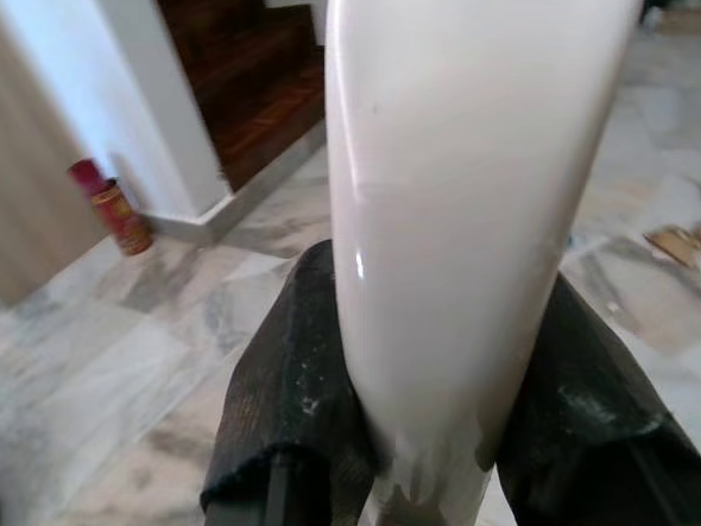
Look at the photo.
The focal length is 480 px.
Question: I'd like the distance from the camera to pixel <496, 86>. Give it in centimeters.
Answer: 7.1

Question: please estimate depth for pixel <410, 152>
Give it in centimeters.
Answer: 7.6

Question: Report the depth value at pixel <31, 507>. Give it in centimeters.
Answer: 94.3

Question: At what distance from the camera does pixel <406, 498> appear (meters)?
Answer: 0.070

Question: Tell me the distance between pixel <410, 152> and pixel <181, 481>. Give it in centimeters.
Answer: 100.7

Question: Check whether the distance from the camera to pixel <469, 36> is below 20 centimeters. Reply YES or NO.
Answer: YES

